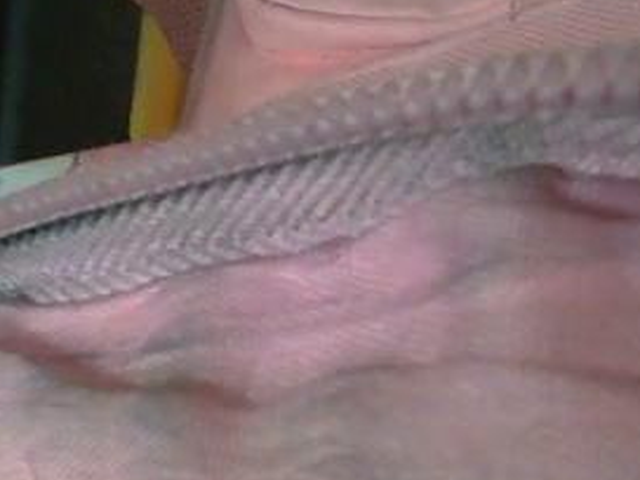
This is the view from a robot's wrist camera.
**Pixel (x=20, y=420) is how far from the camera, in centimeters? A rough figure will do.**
I'd estimate 8 cm.

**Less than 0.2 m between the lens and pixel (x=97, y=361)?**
Yes

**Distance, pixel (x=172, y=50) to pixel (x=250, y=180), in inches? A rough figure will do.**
Looks like 9 in.

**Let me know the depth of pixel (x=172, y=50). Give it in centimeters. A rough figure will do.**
I'd say 29 cm.

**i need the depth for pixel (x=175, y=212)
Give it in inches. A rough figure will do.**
Estimated at 3 in.

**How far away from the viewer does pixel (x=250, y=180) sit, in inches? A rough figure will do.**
Maybe 3 in.

